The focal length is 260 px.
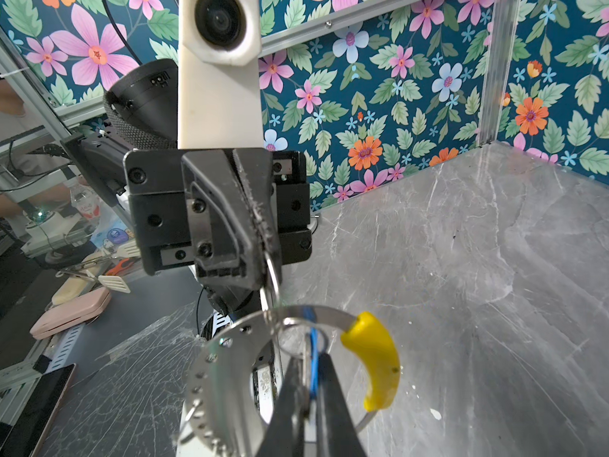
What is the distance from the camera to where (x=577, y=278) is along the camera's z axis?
395 millimetres

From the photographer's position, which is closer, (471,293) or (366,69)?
(471,293)

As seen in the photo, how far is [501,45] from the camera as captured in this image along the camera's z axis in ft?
2.063

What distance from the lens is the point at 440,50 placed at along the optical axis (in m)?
0.630

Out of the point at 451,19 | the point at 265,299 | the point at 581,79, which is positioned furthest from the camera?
the point at 451,19

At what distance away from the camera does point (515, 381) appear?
0.330m

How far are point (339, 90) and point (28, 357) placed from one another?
0.936 metres

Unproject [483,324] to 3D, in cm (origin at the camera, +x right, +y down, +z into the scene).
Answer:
(27.1, 13.6, 38.8)

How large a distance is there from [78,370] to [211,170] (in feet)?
2.169

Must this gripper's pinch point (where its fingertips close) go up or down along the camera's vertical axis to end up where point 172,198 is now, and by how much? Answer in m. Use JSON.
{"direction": "up", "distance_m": 0.063}

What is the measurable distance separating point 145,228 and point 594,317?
0.548 meters

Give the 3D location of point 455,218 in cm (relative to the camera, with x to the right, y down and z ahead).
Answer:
(33.0, -2.2, 55.6)

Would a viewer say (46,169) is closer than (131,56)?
No

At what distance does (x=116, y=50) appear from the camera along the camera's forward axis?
500mm

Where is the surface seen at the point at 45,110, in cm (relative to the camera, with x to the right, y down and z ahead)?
(-50.1, -21.5, 50.2)

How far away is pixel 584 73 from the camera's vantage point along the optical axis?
0.501 metres

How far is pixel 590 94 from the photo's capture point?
1.647ft

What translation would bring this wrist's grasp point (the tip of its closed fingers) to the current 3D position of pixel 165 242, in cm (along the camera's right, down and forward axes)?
(-7.7, -4.1, 4.6)

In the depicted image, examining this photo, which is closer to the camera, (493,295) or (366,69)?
(493,295)

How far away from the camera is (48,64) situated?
0.490 metres

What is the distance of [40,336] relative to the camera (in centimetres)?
62.1

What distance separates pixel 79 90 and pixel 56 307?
0.497m

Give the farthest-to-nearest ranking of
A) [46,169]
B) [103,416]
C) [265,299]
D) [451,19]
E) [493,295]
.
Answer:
[46,169] > [451,19] > [103,416] > [493,295] > [265,299]

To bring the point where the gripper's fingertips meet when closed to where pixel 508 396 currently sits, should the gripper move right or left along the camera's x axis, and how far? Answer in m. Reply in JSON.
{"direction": "right", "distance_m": 0.254}

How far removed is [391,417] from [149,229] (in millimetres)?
366

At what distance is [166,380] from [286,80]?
62.7cm

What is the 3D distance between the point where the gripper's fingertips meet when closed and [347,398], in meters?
0.336
